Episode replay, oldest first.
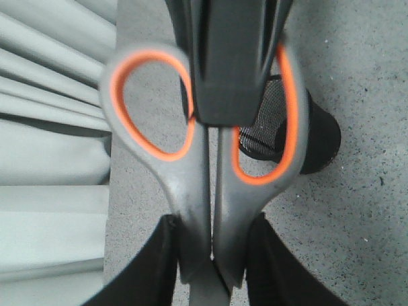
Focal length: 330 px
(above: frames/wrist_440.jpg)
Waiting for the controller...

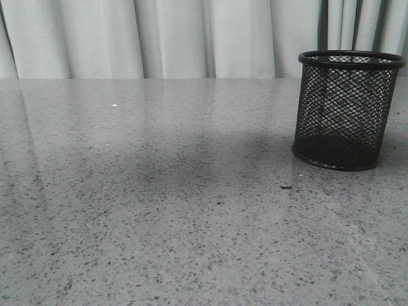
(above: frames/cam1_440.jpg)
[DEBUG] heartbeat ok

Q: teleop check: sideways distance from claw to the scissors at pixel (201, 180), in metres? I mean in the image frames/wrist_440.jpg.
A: left 0.004 m
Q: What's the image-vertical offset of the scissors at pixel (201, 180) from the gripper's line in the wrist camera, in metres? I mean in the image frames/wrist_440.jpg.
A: up 0.025 m
